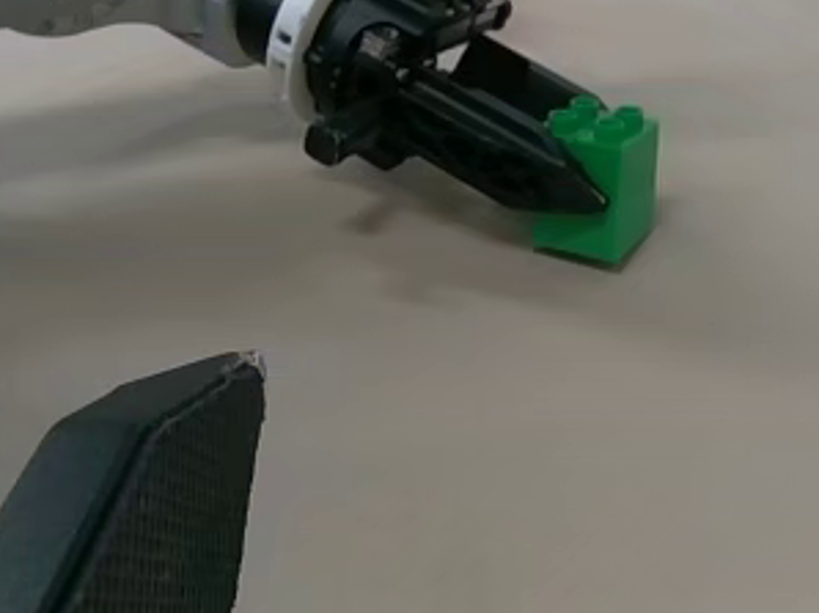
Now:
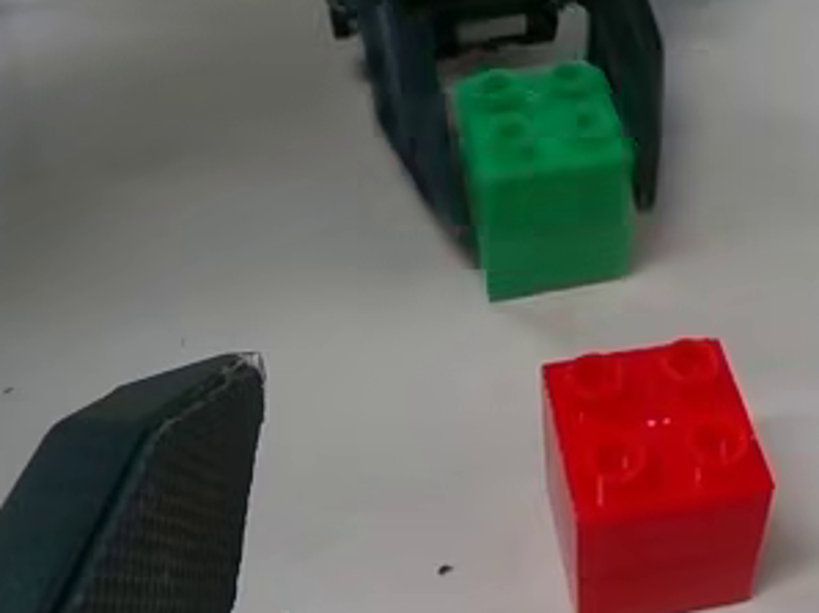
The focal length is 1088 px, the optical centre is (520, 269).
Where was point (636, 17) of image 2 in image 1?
moved
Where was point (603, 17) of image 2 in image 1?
moved
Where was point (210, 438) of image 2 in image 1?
on the gripper
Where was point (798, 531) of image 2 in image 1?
out of view
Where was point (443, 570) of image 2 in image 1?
out of view
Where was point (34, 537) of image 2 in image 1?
on the gripper
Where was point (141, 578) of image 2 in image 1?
on the gripper
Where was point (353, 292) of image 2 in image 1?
out of view
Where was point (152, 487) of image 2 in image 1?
on the gripper
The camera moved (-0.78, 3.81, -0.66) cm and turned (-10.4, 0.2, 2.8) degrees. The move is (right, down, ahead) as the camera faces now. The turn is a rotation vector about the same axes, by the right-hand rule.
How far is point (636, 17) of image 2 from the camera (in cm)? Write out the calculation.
Match in image 1: it moved, so can't triangulate
Depth: about 25.9 cm
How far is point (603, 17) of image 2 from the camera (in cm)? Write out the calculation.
Match in image 1: it moved, so can't triangulate
Depth: about 26.6 cm
